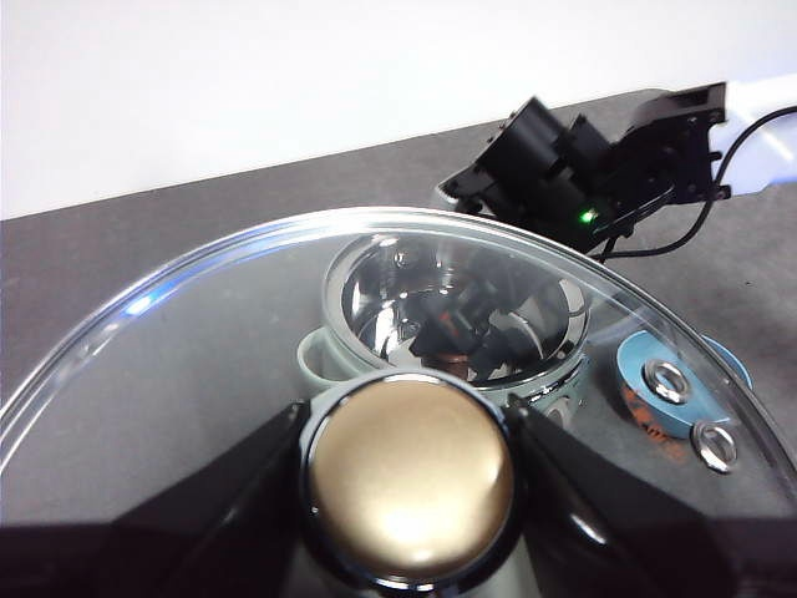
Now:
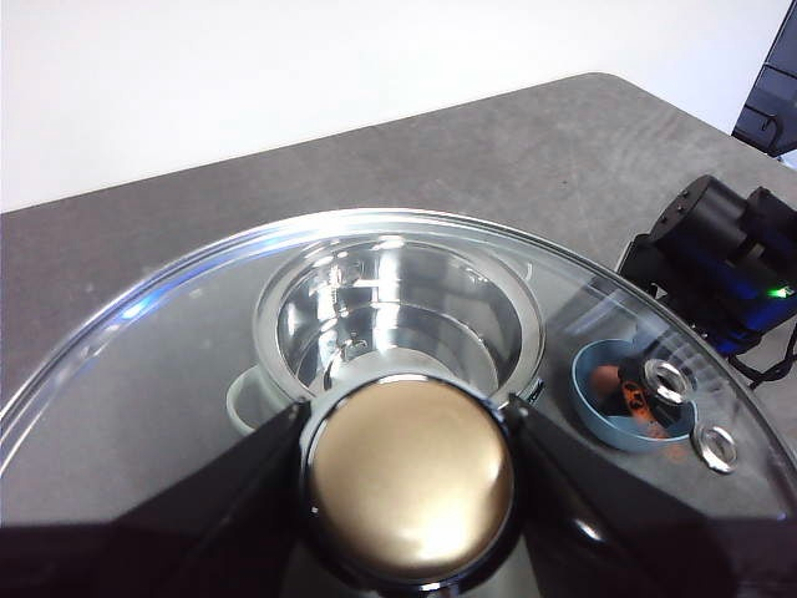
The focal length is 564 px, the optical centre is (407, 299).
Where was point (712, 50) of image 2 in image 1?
[775, 71]
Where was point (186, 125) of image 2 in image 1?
[264, 127]
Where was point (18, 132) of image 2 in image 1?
[118, 127]
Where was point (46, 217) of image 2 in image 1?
[137, 205]
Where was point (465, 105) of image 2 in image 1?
hidden
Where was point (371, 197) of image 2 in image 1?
[430, 197]
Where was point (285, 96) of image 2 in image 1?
[354, 103]
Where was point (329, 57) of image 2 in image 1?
[396, 68]
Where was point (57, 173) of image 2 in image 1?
[149, 167]
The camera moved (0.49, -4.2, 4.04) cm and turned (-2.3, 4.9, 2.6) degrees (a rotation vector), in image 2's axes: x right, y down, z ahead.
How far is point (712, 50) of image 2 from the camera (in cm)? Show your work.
In image 1: (775, 71)
Lens distortion: small
Without the rotation = (775, 71) rotated by (2.3, -4.9, -2.6) degrees = (705, 41)
Disparity in y = 41 - 50 = -9 px, too small to triangulate
Depth by eye ~ 134.1 cm
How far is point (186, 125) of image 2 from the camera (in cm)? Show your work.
In image 1: (264, 127)
Lens distortion: small
Without the rotation = (264, 127) rotated by (2.3, -4.9, -2.6) degrees = (201, 105)
Disparity in y = 105 - 125 = -20 px
Pixels from centre = 105 - 299 = -194 px
Depth = (focal length * move down - pixels from centre * move ahead) / disparity = (564 * (-4.2) - (-194) * 4.04) / (-20) = (-2368.8 - (-783.76)) / (-20) = -1585.04 / (-20) = 79.3 cm
